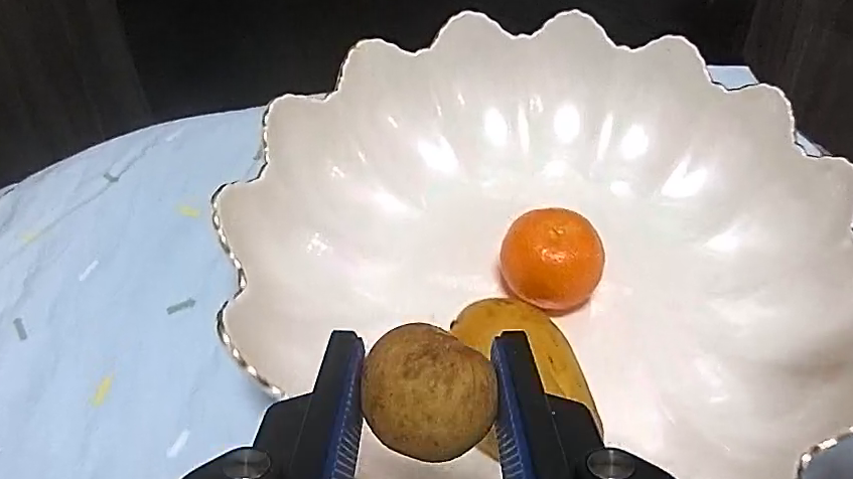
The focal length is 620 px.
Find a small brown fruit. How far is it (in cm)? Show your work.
Location: (425, 386)
Edge pixels: (367, 357), (485, 432)
Size in the image = √((485 - 367)² + (432 - 357)²) = 140 px
Actual size ≈ 2.5 cm
Distance from the camera = focal length × actual size / size in the image = 620 × 2.5 / 140 = 11.1 cm
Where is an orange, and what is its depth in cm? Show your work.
Location: (554, 260)
Edge pixels: (505, 234), (598, 280)
Size in the image = √((598 - 505)² + (280 - 234)²) = 104 px
Actual size ≈ 4.5 cm
Distance from the camera = focal length × actual size / size in the image = 620 × 4.5 / 104 = 26.8 cm
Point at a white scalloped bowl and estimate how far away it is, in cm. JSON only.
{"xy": [733, 314], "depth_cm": 26.0}
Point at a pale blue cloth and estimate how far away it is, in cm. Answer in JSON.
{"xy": [61, 359], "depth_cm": 25.1}
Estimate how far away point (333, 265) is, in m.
0.274
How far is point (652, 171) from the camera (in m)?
0.322
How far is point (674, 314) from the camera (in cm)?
26.7
